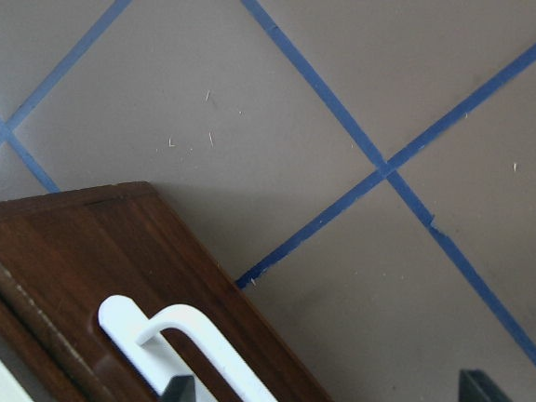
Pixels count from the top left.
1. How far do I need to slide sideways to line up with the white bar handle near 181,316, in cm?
left: 6.5
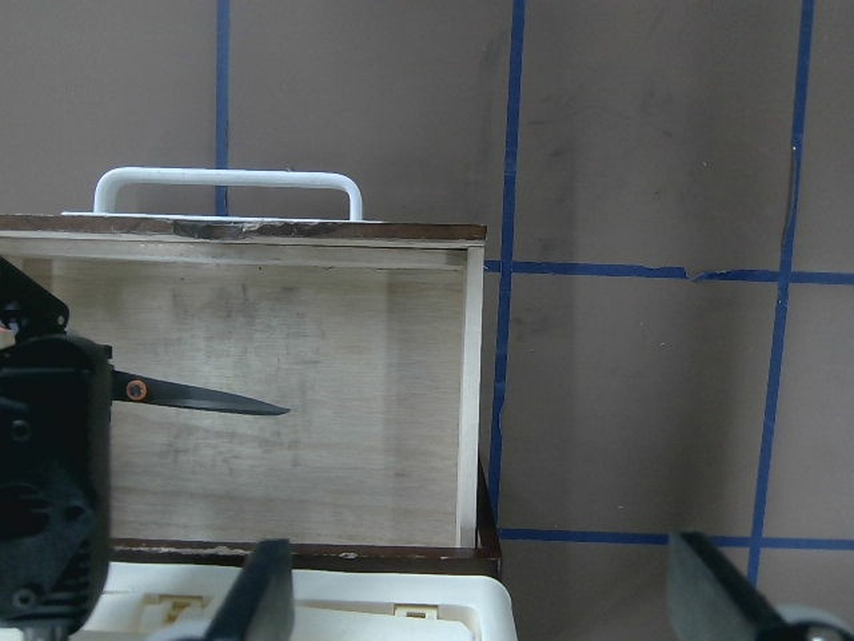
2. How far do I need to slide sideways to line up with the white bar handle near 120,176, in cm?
left: 20.6
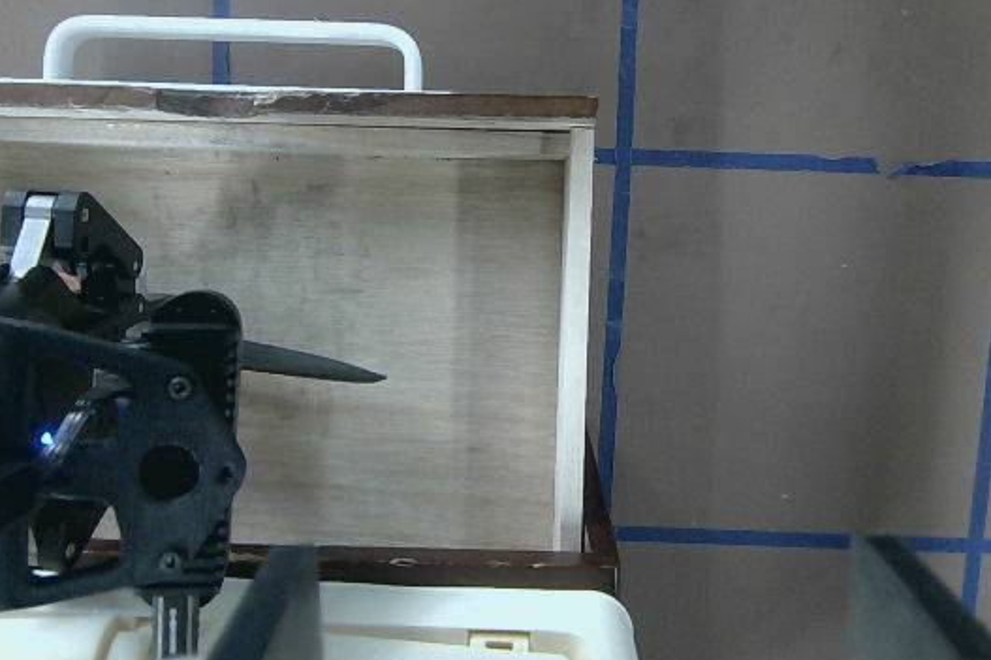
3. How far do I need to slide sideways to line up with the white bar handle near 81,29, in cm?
left: 20.4
